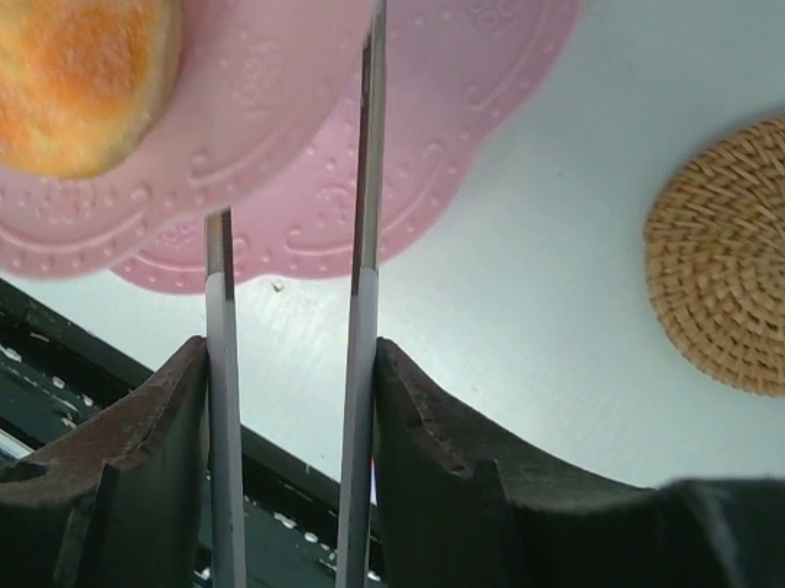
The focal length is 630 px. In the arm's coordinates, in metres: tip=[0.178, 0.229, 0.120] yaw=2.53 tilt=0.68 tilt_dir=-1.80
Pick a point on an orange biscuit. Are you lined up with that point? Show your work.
Orange biscuit: at (45, 6)
Going straight down, the gripper lands at: (369, 254)
Gap right in the image: about -0.044 m
Gap up in the image: about 0.074 m
Image right, in the arm's axes = (cos(yaw), sin(yaw)) = (cos(2.53), sin(2.53)) = (-0.819, 0.574)
Image up, in the arm's axes = (-sin(yaw), cos(yaw)) = (-0.574, -0.819)
Move = gap right * image right + gap up * image up = -0.044 * (-0.819, 0.574) + 0.074 * (-0.574, -0.819) = (-0.006, -0.086) m
Target = tip + move = (0.178, 0.229) + (-0.006, -0.086) = (0.172, 0.143) m
Distance to move = sqrt((-0.006)^2 + (-0.086)^2) = 0.086 m
Lined up (within 0.02 m)? 0.086 >= 0.02, so no
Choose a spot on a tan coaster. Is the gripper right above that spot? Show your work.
Tan coaster: at (778, 220)
Going straight down, the gripper lands at: (369, 254)
Gap right in the image: about 0.140 m
Gap up in the image: about 0.019 m
Image right, in the arm's axes = (cos(yaw), sin(yaw)) = (cos(2.53), sin(2.53)) = (-0.819, 0.574)
Image up, in the arm's axes = (-sin(yaw), cos(yaw)) = (-0.574, -0.819)
Move = gap right * image right + gap up * image up = 0.140 * (-0.819, 0.574) + 0.019 * (-0.574, -0.819) = (-0.126, 0.065) m
Target = tip + move = (0.178, 0.229) + (-0.126, 0.065) = (0.052, 0.294) m
Distance to move = sqrt((-0.126)^2 + 0.065^2) = 0.142 m
Lined up (within 0.02 m)? 0.142 >= 0.02, so no
